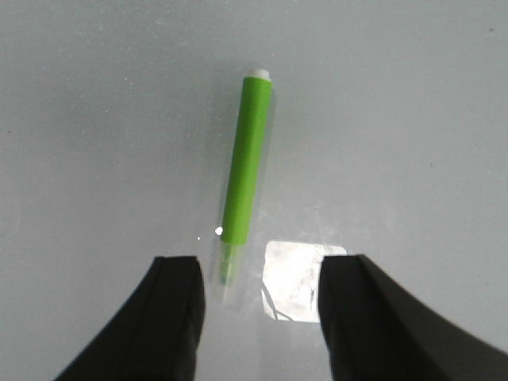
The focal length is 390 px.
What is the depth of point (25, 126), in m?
0.22
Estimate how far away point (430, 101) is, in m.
0.23
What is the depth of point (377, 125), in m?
0.23
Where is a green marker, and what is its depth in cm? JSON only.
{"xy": [255, 103], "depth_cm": 21.4}
